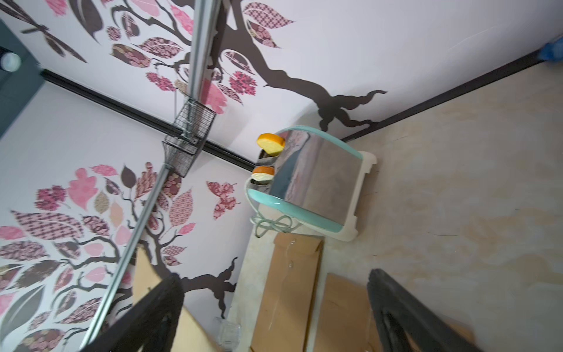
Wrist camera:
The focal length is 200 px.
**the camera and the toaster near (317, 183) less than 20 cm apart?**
nope

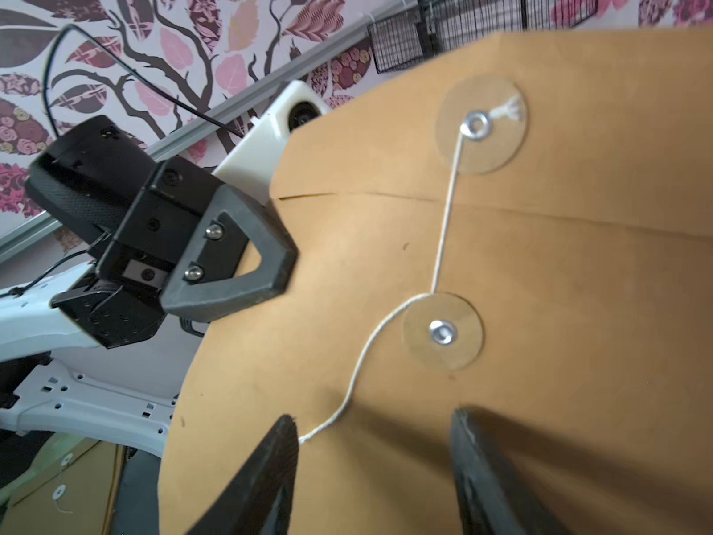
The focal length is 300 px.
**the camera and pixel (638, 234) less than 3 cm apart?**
nope

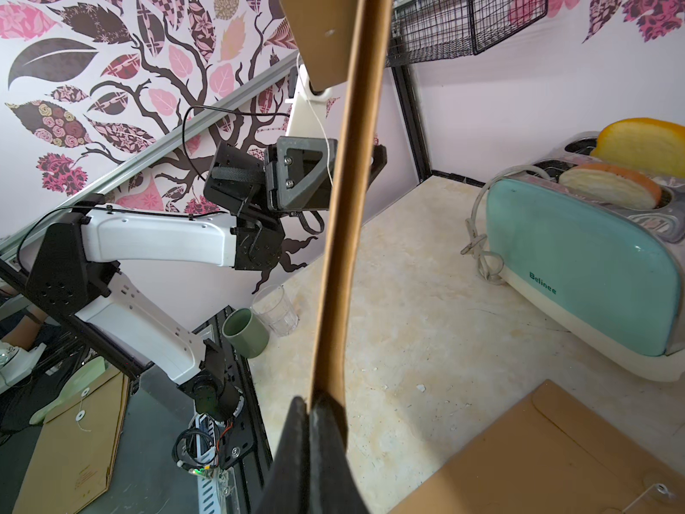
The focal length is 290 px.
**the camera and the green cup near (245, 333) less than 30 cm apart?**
nope

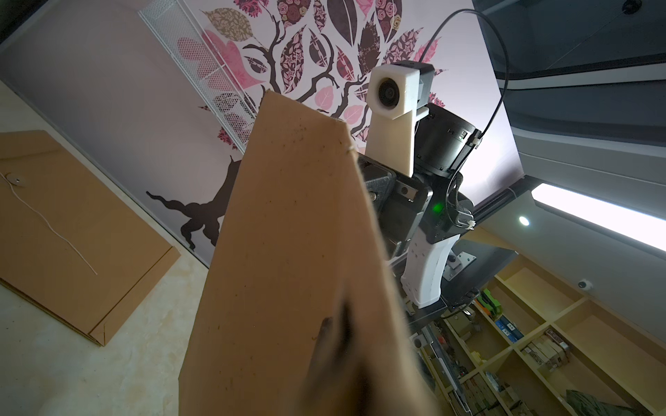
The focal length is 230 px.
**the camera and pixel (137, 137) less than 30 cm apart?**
nope

